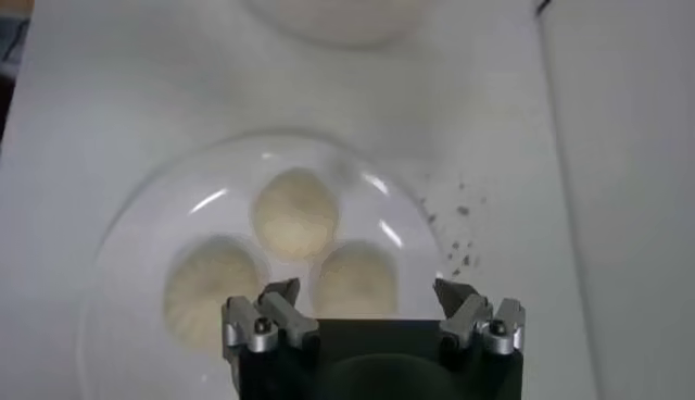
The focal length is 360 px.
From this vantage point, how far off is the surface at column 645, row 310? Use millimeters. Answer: 371
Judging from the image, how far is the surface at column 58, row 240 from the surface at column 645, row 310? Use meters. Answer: 0.569
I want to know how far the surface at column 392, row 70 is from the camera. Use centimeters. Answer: 42.4
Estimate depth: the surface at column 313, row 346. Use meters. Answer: 0.145
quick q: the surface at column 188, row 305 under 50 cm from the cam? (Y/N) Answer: Y
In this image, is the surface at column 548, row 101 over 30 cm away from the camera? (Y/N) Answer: Y
